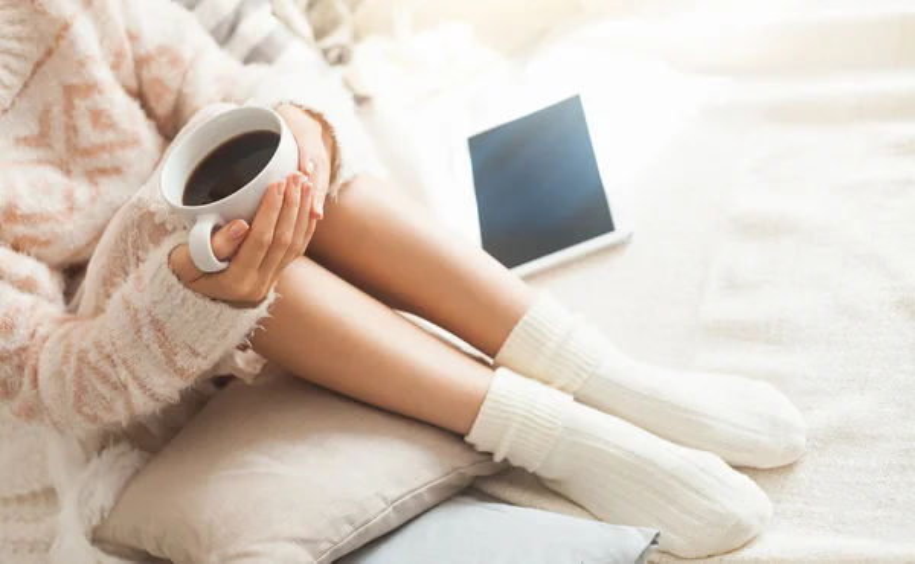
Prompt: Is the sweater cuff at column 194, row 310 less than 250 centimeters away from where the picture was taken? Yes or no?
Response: Yes

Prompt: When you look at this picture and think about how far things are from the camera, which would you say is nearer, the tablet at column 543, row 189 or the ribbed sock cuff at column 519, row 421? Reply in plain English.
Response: the ribbed sock cuff

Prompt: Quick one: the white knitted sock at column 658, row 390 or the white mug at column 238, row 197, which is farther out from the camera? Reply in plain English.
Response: It's the white knitted sock.

